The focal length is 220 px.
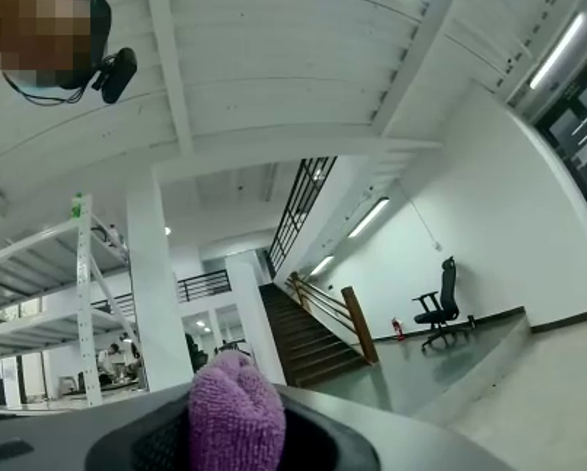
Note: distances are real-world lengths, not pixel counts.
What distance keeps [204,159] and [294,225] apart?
3.52 meters

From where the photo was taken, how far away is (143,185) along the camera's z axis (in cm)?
141.7

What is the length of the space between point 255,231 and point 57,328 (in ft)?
23.93

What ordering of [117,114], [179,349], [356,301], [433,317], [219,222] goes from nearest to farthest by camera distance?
[179,349], [117,114], [433,317], [356,301], [219,222]

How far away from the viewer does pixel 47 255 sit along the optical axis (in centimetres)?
75.7

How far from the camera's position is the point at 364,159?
2.68 metres

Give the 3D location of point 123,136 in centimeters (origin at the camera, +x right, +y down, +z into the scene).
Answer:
(-131.1, -87.5, 140.1)

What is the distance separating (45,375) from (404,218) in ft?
32.92

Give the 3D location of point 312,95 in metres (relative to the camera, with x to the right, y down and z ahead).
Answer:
(0.213, -1.264, 1.915)

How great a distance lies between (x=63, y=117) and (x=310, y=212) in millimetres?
3678

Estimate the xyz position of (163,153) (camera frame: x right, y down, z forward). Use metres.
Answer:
(-1.043, -0.729, 1.615)

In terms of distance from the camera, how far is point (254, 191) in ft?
25.37

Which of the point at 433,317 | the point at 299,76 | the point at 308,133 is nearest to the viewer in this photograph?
the point at 299,76

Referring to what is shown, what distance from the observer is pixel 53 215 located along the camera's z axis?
1.33 meters

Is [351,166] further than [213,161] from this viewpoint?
Yes

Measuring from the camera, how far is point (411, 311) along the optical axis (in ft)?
12.61

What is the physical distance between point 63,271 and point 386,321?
17.113ft

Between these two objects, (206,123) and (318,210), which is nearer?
(206,123)

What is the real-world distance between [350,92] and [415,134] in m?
1.28

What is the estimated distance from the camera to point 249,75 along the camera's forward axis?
5.028 ft

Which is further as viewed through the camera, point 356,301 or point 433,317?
point 356,301

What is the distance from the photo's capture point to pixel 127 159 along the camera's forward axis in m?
1.51

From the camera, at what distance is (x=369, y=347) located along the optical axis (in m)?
3.13
